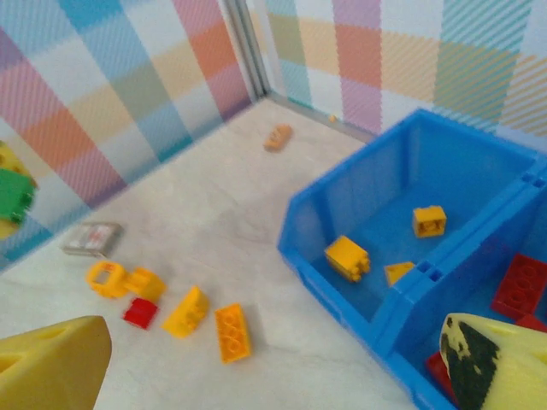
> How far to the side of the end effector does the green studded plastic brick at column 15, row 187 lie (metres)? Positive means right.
-0.180
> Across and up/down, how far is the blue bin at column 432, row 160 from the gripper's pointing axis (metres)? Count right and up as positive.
+0.202, -0.061
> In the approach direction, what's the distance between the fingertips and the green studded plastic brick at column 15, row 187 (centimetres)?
14.6
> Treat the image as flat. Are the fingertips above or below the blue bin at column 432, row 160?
below
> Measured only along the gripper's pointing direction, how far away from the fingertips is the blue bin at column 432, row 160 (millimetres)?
337
